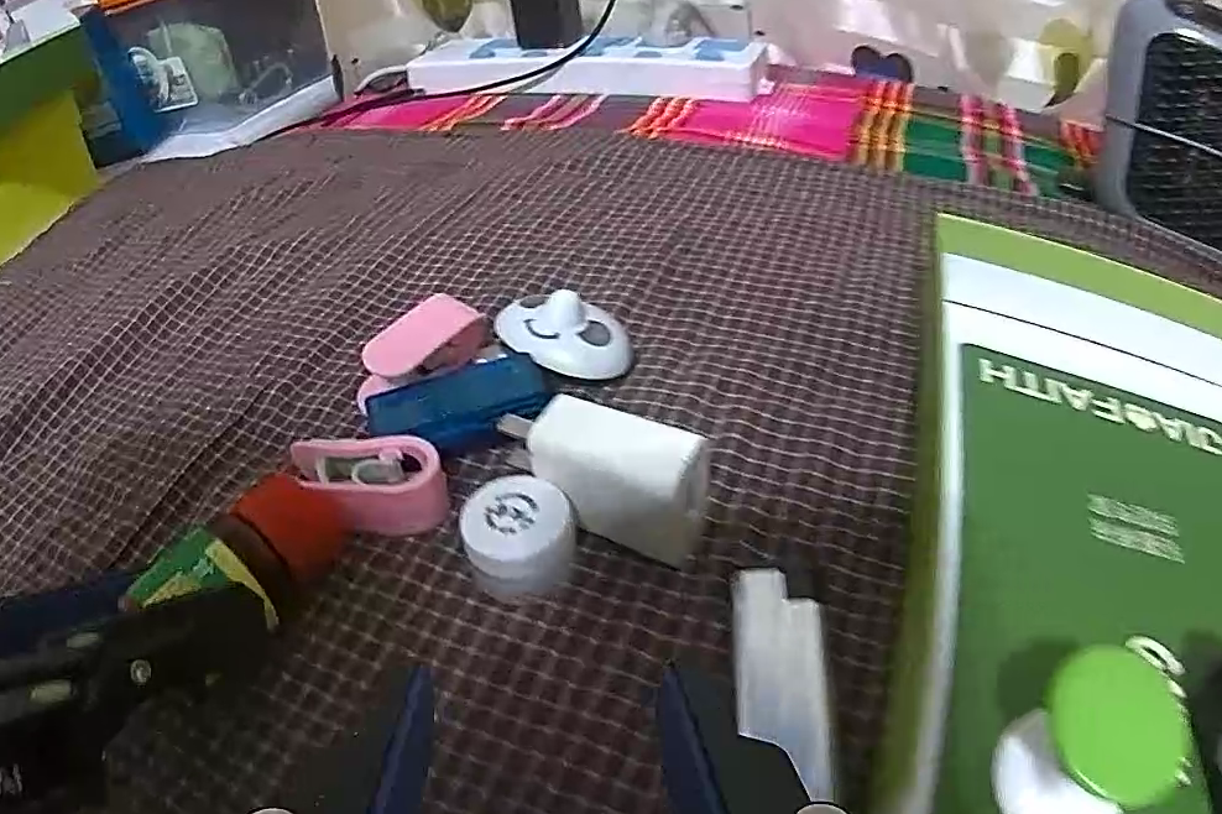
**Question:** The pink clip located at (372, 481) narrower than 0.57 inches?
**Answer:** no

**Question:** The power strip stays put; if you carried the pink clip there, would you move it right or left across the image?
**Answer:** right

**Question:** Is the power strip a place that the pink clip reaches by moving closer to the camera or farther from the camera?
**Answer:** farther

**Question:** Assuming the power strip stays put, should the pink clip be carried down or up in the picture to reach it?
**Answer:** up

